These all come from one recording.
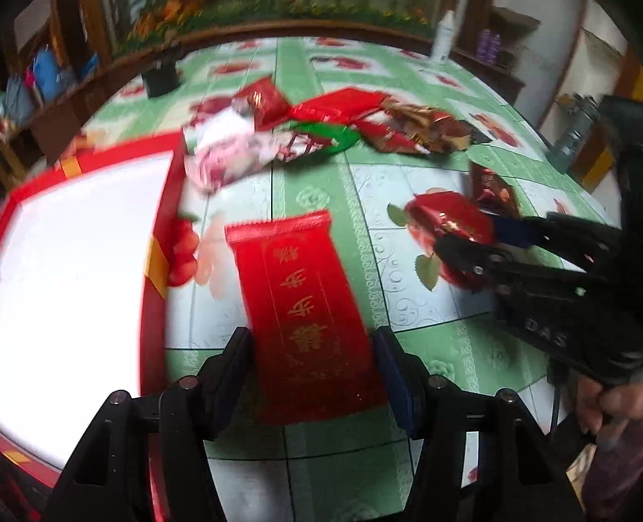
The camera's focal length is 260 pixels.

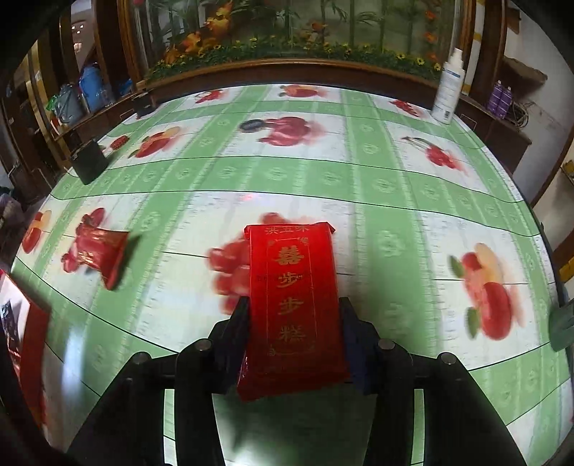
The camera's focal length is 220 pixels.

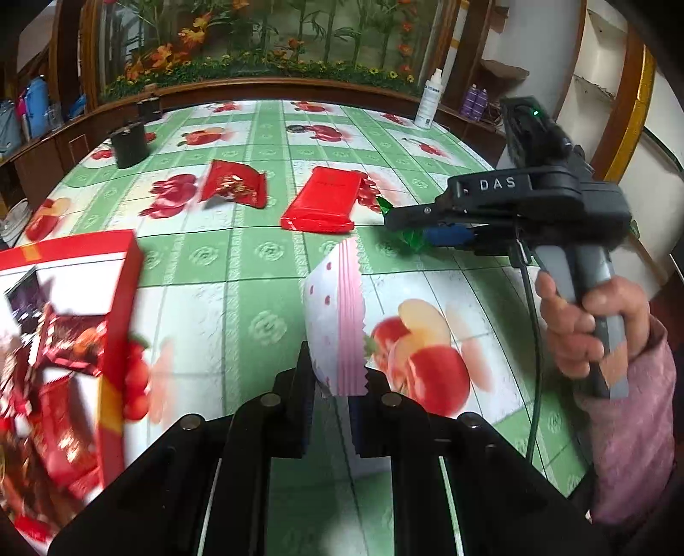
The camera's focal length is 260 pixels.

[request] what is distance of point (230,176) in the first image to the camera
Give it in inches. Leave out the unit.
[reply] 6.7
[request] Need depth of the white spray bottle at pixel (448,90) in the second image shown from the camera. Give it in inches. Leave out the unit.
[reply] 10.1
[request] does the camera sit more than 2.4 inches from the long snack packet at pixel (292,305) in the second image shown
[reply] Yes
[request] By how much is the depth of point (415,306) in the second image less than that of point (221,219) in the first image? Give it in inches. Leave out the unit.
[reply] 1.4
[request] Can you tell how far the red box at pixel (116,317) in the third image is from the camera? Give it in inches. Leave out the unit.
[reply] 4.7
